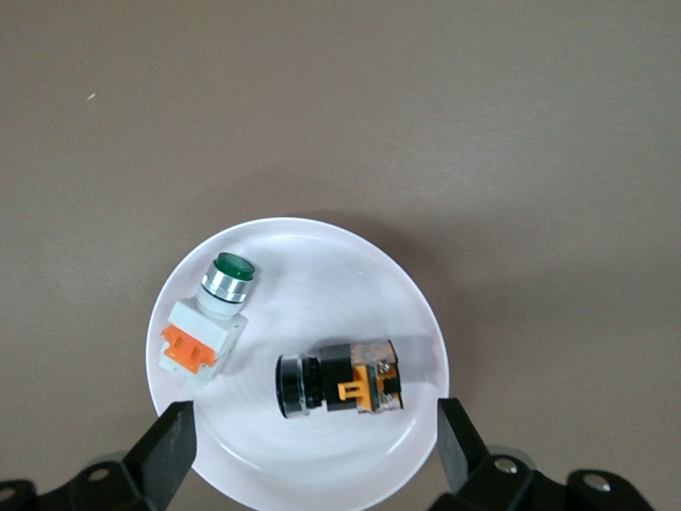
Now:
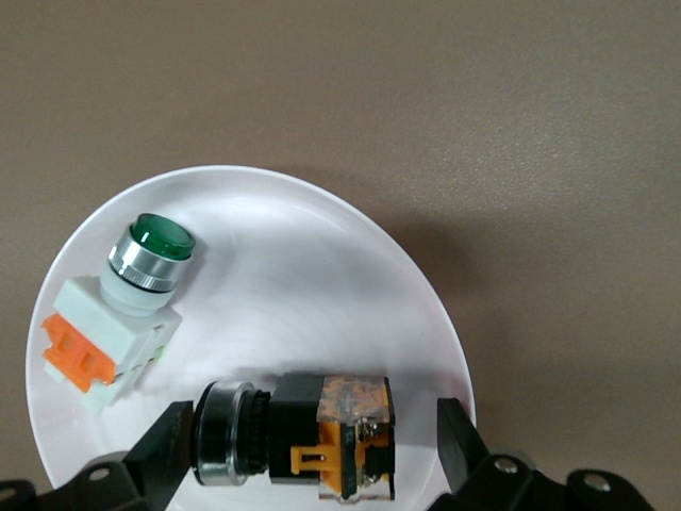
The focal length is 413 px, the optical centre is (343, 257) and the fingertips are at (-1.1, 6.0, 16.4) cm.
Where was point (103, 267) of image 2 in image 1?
[199, 290]
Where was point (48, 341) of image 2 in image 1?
[166, 343]
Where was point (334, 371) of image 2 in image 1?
[355, 340]
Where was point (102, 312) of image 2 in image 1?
[204, 320]
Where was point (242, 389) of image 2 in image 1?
[300, 357]
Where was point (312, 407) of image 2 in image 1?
[346, 361]
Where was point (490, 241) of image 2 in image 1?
[445, 244]
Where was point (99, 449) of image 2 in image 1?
[204, 411]
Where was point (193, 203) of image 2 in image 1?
[248, 242]
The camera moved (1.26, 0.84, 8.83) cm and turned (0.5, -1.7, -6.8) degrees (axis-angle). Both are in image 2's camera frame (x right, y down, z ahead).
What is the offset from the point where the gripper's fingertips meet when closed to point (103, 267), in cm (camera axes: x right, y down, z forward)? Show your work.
Same point in image 1: (199, 290)
Lens distortion: small
Corrected for the turn = (199, 290) rotated by (-0.5, 1.7, 6.8) degrees = (209, 277)
Parallax in x = 209 - 103 = 106 px
Pixels from centre = 209 - 343 = -134 px
Depth = (focal length × move right - pixels from centre × move ahead) / parallax = (413 × 1.26 - (-134) × 8.83) / 106 = (520.38 - (-1183.22)) / 106 = 1703.6 / 106 = 16.1 cm
Right of the camera = (x - centre x) × depth / focal length = (103 - 343) × 16.1 / 413 = -9.4 cm
Down from the camera = (y - centre y) × depth / focal length = (267 - 257) × 16.1 / 413 = 0.4 cm
Offset = (right, down, depth) - fingertips = (-9.4, 0.4, 16.1) - (-1.1, 6.0, 16.4) = (-8.3, -5.6, -0.3) cm
Between the fingers? no
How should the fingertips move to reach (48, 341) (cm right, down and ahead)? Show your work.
Same point in image 1: (166, 343)
Lens distortion: small
Corrected for the turn = (166, 343) rotated by (-0.5, 1.7, 6.8) degrees = (171, 325)
Parallax in x = 171 - 48 = 123 px
Pixels from centre = 171 - 343 = -172 px
Depth = (focal length × move right - pixels from centre × move ahead) / parallax = (413 × 1.26 - (-172) × 8.83) / 123 = (520.38 - (-1518.76)) / 123 = 2039.14 / 123 = 16.6 cm
Right of the camera = (x - centre x) × depth / focal length = (48 - 343) × 16.6 / 413 = -11.9 cm
Down from the camera = (y - centre y) × depth / focal length = (341 - 257) × 16.6 / 413 = 3.4 cm
Offset = (right, down, depth) - fingertips = (-11.9, 3.4, 16.6) - (-1.1, 6.0, 16.4) = (-10.8, -2.6, 0.2) cm
Between the fingers? no
